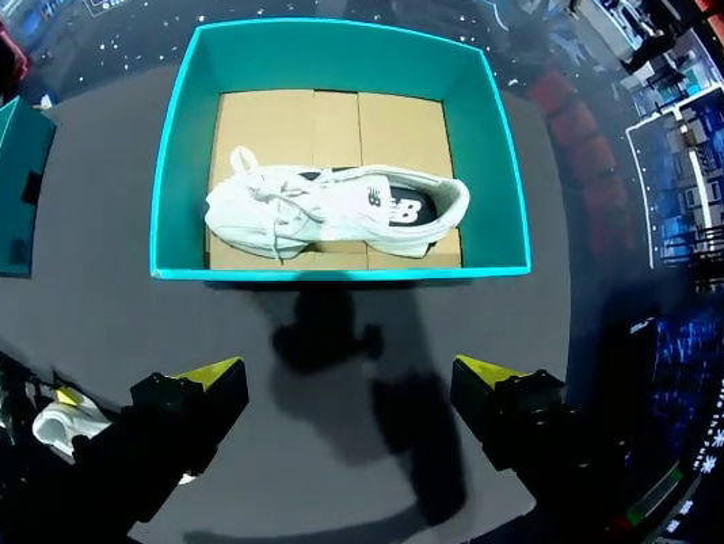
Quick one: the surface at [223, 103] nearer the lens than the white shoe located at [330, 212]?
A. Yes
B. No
B. No
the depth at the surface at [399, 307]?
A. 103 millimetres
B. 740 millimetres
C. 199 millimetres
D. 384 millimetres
D. 384 millimetres
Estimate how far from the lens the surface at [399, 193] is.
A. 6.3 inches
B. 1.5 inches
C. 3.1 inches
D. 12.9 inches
D. 12.9 inches
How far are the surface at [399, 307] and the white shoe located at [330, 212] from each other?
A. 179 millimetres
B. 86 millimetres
A. 179 millimetres
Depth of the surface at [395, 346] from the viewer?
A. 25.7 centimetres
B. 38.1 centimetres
B. 38.1 centimetres
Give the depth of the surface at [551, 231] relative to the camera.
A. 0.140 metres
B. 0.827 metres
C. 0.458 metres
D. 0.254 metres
C. 0.458 metres
